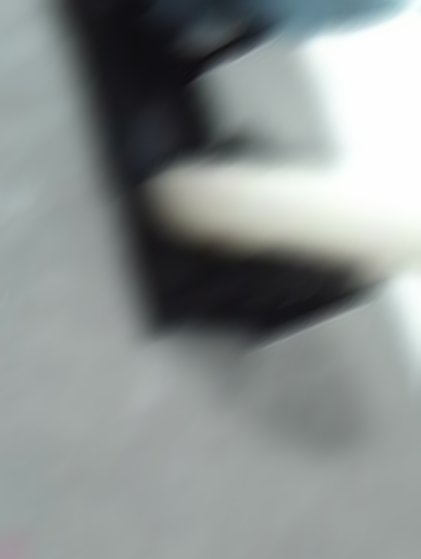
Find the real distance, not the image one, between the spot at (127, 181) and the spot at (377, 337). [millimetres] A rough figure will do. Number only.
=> 333
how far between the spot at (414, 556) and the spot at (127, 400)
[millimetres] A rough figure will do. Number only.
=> 303
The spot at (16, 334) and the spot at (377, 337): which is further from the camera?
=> spot at (377, 337)
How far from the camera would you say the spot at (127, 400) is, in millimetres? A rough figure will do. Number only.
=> 401
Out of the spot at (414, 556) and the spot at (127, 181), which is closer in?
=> spot at (127, 181)
